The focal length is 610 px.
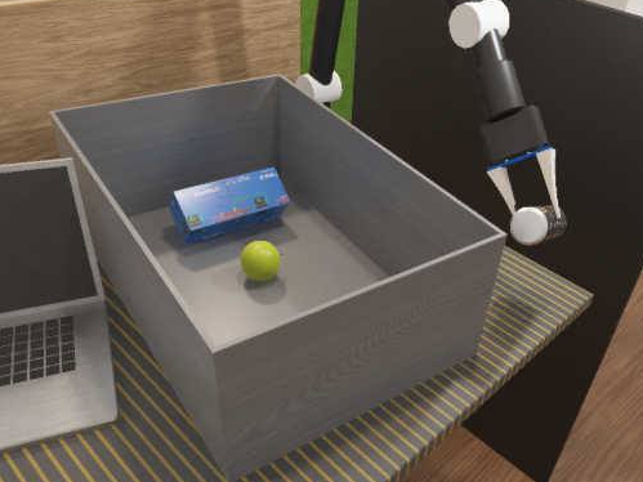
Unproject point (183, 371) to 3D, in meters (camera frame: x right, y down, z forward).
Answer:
(-0.161, 0.156, 0.735)

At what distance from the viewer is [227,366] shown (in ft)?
1.991

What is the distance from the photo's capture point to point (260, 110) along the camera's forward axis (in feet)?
3.882

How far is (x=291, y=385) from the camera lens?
0.680m

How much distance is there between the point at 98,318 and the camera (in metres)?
0.923

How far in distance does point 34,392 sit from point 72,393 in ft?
0.155

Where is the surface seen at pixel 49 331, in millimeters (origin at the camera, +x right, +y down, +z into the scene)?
(-379, 129, 899)

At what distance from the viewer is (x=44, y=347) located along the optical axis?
2.872 ft

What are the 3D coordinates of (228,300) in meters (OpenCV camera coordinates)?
(-0.143, 0.095, 0.973)

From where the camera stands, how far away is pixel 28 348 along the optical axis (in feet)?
2.865

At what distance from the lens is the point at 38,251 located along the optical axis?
903 millimetres

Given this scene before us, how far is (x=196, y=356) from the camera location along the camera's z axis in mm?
650

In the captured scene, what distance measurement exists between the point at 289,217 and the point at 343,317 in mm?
528

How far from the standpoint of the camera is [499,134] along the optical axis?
88.2 centimetres
